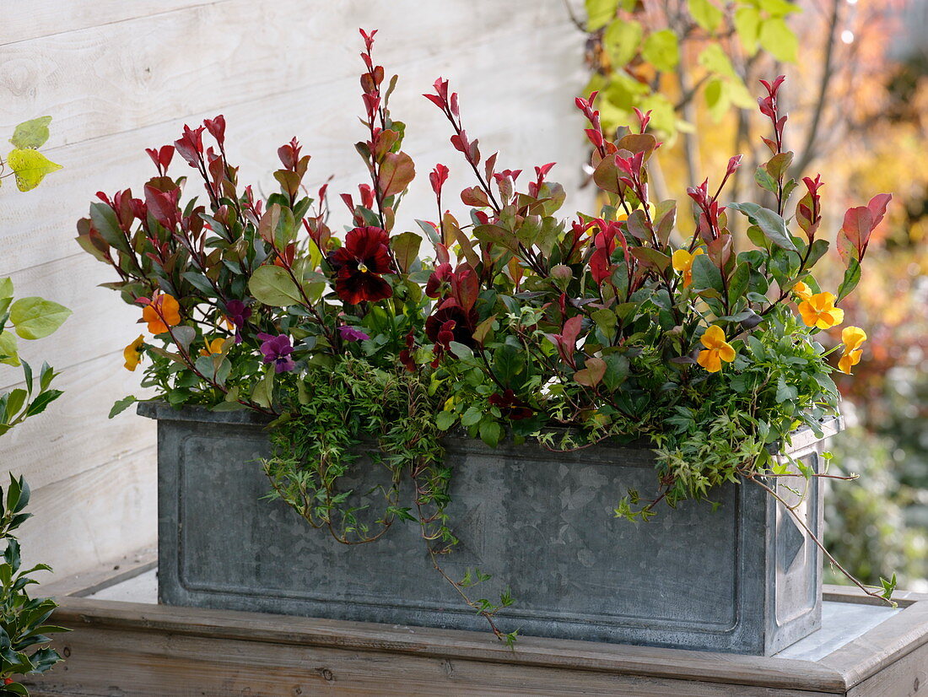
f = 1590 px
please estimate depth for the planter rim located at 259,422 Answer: 1.55 meters.
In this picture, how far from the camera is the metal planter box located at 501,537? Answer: 1.49 meters.
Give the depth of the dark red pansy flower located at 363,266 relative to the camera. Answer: 1.48 meters.
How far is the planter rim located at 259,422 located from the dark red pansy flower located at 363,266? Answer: 0.19 meters.
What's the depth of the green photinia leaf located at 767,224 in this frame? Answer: 1.37 meters.
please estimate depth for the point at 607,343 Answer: 1.40 meters.
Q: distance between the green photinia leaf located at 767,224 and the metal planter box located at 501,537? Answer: 0.38 meters.
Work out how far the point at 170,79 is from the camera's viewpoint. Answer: 1.81 meters.
